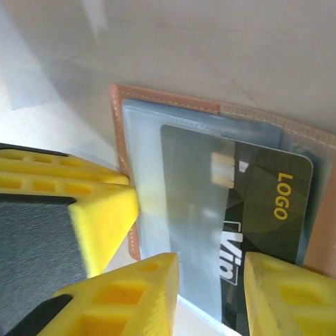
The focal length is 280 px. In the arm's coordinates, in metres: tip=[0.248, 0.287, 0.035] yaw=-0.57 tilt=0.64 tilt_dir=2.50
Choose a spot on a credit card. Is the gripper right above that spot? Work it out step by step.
Credit card: at (272, 210)
Where the gripper would land: (224, 254)
Error right in the image ≈ 0.015 m
Error up in the image ≈ 0.024 m
Image right, in the arm's axes = (cos(yaw), sin(yaw)) = (cos(-0.57), sin(-0.57)) = (0.842, -0.540)
Image up, in the arm's axes = (-sin(yaw), cos(yaw)) = (0.540, 0.842)
Move = error right * image right + error up * image up = 0.015 * (0.842, -0.540) + 0.024 * (0.540, 0.842) = (0.026, 0.012) m
Goal = tip + move = (0.248, 0.287) + (0.026, 0.012) = (0.274, 0.299) m
Distance to move = sqrt(0.026^2 + 0.012^2) = 0.029 m
Lined up (within 0.02 m)? 0.029 >= 0.02, so no
